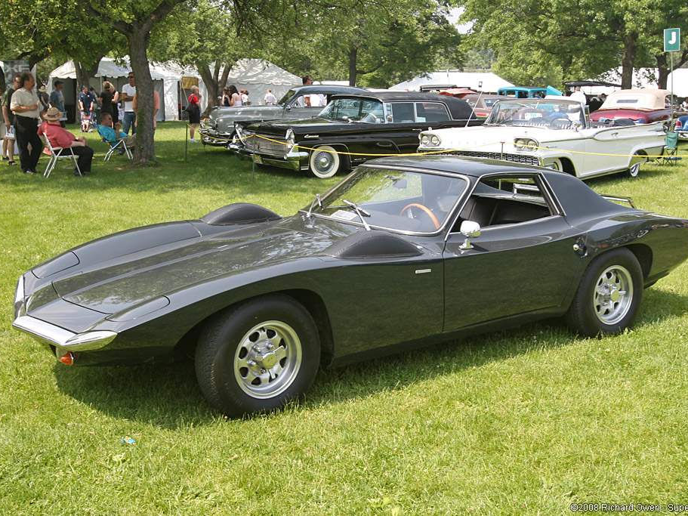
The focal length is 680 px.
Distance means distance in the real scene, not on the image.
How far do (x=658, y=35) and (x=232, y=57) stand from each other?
19.4 m

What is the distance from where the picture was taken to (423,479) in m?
3.12

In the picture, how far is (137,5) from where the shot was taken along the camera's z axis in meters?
12.1

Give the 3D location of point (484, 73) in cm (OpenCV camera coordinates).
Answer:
(1006, -1320, 4838)

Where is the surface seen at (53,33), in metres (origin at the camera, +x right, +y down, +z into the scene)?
(-5.78, -4.47, 13.46)

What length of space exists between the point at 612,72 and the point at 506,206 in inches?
1874

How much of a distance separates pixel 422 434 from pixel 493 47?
3214 cm

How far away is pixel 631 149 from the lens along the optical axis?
12644 mm

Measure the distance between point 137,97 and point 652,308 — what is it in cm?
1144

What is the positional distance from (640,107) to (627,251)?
15.6m

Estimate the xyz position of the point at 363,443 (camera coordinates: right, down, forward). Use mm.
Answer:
(99, 936, 3416)

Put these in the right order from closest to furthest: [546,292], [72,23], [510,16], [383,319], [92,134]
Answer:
[383,319], [546,292], [72,23], [92,134], [510,16]

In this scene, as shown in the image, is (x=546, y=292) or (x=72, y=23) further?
(x=72, y=23)

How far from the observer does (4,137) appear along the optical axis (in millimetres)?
14800

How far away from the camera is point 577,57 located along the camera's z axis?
33.5m

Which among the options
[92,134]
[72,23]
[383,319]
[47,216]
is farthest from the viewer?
[92,134]

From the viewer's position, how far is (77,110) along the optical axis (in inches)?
1142

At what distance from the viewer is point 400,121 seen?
1359 centimetres

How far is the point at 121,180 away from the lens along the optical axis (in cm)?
1228

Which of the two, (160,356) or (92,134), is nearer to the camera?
(160,356)

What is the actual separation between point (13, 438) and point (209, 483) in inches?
41.9

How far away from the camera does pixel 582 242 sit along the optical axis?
15.8ft
